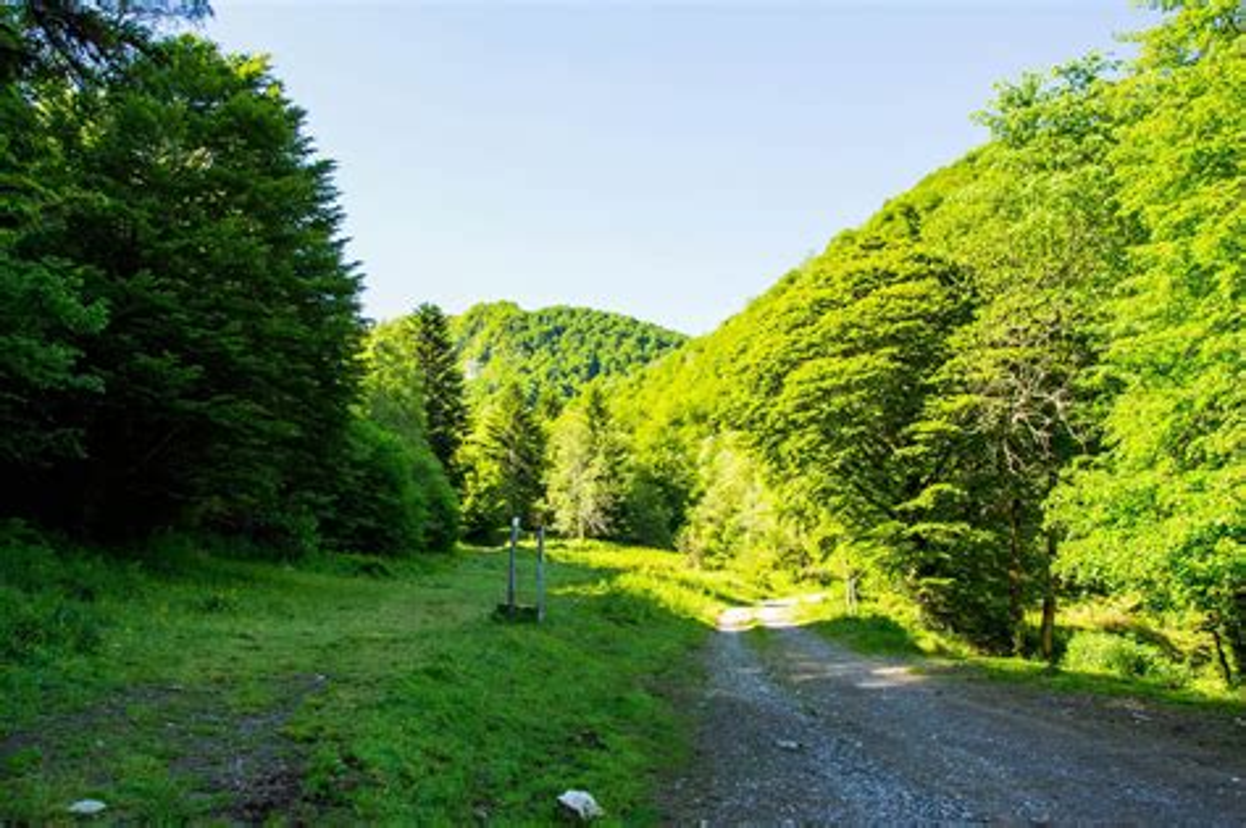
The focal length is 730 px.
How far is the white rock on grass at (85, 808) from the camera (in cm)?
538.7
